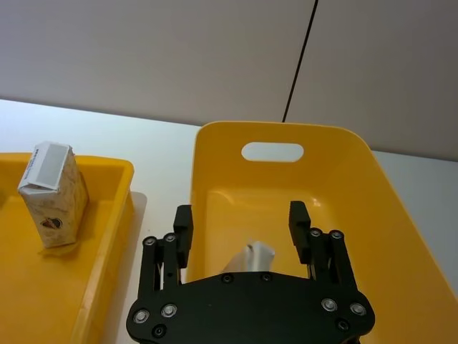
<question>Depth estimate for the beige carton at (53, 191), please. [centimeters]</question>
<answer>approx. 25.7 centimeters</answer>
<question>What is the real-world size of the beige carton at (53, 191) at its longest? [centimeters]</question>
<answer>approx. 11.3 centimeters</answer>
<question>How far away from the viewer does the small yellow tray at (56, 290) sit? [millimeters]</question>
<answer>approx. 291 millimeters</answer>
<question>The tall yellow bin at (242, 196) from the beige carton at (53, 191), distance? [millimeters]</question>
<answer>approx. 234 millimeters</answer>
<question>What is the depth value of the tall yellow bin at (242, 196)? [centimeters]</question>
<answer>approx. 40.6 centimeters</answer>
